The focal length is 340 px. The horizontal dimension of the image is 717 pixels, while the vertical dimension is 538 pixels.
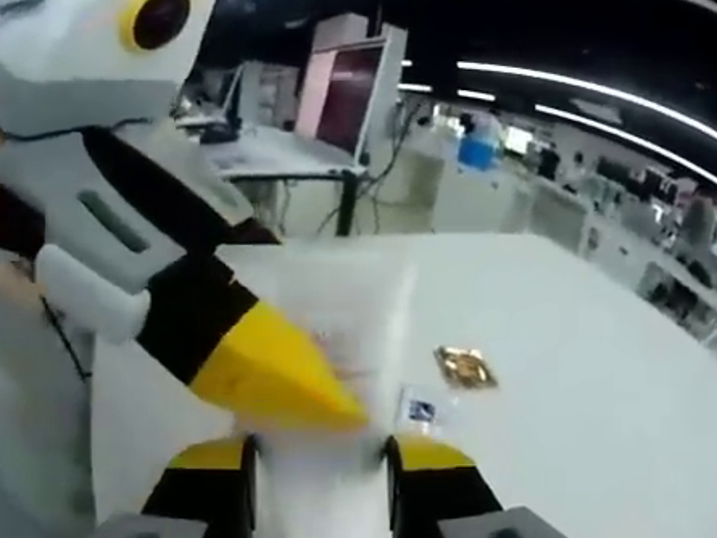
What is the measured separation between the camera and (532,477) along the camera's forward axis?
0.753ft

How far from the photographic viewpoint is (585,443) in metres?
0.27

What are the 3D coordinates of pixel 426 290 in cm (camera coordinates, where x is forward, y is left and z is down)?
(51.2, -10.3, 3.2)

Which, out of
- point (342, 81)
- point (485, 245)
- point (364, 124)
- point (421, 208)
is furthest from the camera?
point (421, 208)

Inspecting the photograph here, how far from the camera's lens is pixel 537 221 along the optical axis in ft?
6.21

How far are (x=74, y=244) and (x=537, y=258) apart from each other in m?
0.92

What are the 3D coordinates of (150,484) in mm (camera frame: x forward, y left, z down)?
(165, 138, 146)

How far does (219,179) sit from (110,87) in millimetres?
59

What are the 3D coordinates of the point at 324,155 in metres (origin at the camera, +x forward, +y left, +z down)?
(0.630, 0.062, -0.219)

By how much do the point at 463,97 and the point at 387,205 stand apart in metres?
2.34

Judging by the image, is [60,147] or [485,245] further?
[485,245]

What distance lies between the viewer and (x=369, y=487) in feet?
0.35

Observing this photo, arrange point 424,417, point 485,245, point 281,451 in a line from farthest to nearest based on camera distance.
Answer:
point 485,245 → point 424,417 → point 281,451

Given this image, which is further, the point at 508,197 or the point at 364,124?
the point at 508,197

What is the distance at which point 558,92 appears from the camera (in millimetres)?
3636

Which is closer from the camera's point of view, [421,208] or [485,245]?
[485,245]

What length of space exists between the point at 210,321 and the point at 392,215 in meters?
3.48

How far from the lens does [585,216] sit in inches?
62.50

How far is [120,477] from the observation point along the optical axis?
159 mm

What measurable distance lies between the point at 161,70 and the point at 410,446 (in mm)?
149

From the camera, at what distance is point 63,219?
0.06 m

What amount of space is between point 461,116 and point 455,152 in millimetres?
1962

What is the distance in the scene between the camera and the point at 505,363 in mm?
377
